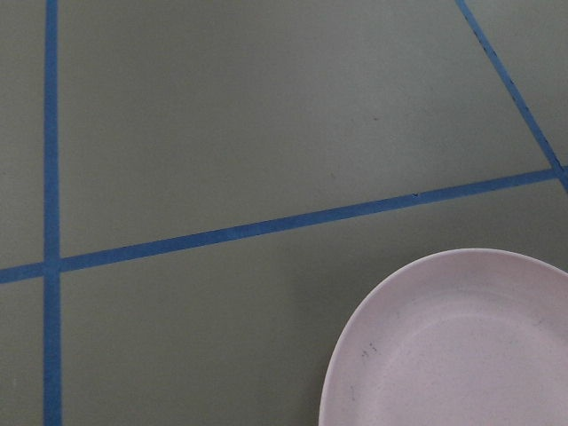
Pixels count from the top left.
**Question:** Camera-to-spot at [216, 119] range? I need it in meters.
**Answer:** 0.337 m.

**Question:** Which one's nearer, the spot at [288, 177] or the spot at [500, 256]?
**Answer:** The spot at [500, 256].

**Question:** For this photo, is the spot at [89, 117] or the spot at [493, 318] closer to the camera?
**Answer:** The spot at [493, 318].

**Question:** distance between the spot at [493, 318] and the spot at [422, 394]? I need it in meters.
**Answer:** 0.074 m.

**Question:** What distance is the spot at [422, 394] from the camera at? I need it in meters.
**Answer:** 0.257 m.

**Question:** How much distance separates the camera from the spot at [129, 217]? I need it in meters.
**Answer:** 0.293 m.

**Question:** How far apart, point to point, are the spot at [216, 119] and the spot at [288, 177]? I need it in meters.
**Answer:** 0.078 m.

